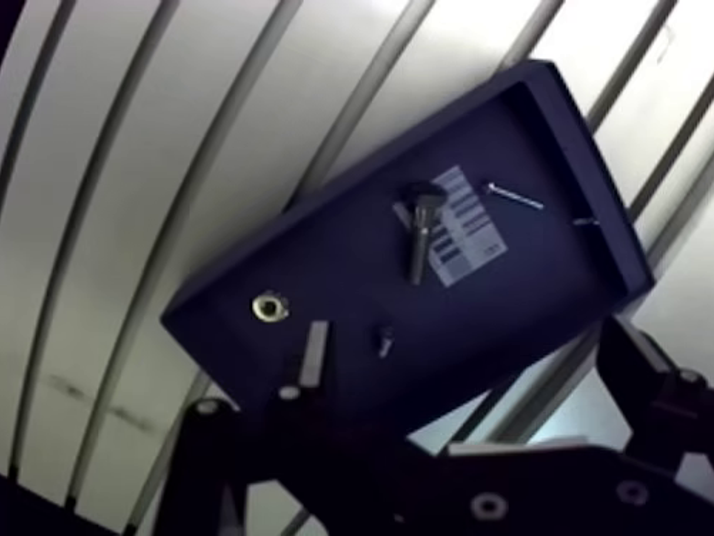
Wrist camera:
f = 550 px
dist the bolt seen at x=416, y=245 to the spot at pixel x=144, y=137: 5.5in
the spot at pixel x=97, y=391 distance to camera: 11.8in
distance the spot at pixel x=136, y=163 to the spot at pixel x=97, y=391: 5.7in
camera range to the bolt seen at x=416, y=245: 9.8in
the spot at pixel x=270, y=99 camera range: 9.3in
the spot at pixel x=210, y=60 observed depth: 9.0in
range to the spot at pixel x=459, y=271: 10.4in
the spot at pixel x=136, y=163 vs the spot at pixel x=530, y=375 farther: the spot at pixel x=530, y=375
